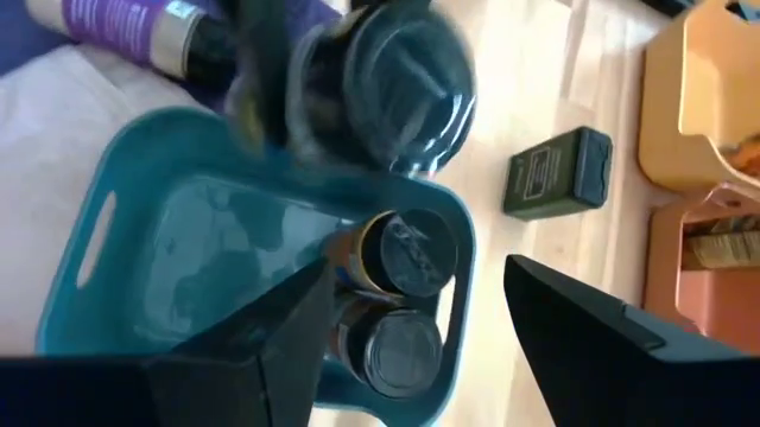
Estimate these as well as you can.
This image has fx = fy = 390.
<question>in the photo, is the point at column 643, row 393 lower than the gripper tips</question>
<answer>Yes.</answer>
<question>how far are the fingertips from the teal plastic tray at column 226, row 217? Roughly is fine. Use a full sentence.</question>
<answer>The teal plastic tray at column 226, row 217 is located 19 cm from the end effector's fingertips.</answer>
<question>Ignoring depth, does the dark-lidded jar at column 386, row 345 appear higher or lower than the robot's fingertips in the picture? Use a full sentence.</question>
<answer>The dark-lidded jar at column 386, row 345 is lower in the picture.</answer>
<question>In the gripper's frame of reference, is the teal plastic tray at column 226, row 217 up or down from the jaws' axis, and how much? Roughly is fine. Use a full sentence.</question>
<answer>The TCP, moving up or down in gripper coordinates to center on the teal plastic tray at column 226, row 217, needs to go 4 cm down.</answer>
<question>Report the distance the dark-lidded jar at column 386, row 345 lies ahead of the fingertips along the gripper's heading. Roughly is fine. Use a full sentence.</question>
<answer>The fingertips would come level with the dark-lidded jar at column 386, row 345 after a forward move of 5 cm.</answer>
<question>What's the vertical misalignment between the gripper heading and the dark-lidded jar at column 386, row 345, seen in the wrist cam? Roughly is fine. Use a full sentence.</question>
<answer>Looking through the wrist camera, the vertical separation between the gripper's forward line and the dark-lidded jar at column 386, row 345 is 7 cm down.</answer>
